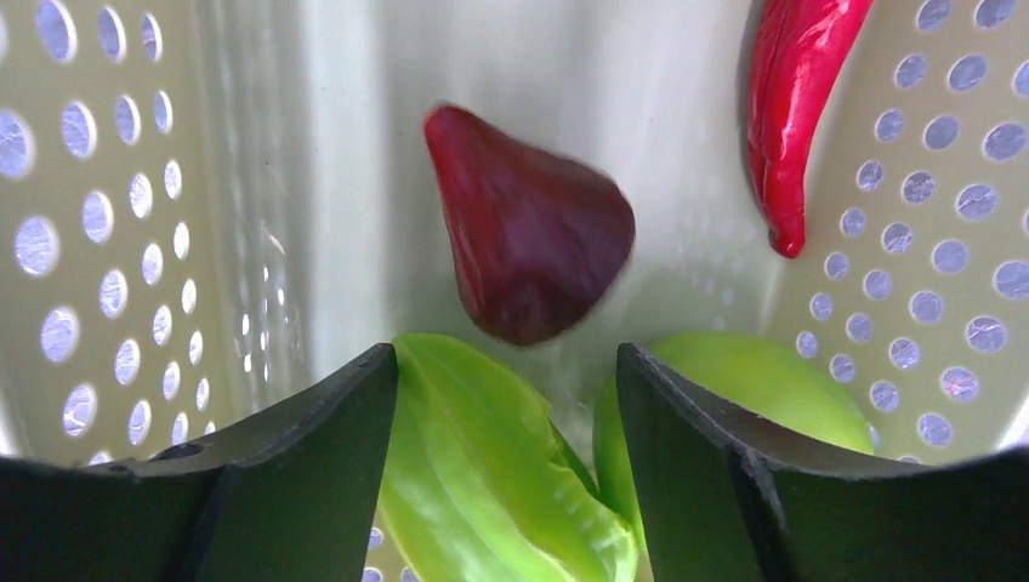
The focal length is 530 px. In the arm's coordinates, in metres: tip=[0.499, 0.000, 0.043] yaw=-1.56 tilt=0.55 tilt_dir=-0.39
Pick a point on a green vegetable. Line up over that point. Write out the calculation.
Green vegetable: at (494, 515)
Spot straight below the gripper: (506, 351)
Gap right in the picture ≈ -0.011 m
Gap up in the picture ≈ -0.023 m
Picture right, in the arm's axes = (cos(yaw), sin(yaw)) = (cos(-1.56), sin(-1.56)) = (0.011, -1.000)
Picture up, in the arm's axes = (-sin(yaw), cos(yaw)) = (1.000, 0.011)
Move = gap right × picture right + gap up × picture up = -0.011 × (0.011, -1.000) + (-0.023) × (1.000, 0.011) = (-0.023, 0.011) m
Goal = tip + move = (0.499, 0.000) + (-0.023, 0.011) = (0.476, 0.011) m
Length of the move = √((-0.023)² + 0.011²) = 0.025 m
Already lined up (within 0.02 m)? 0.025 ≥ 0.02, so no
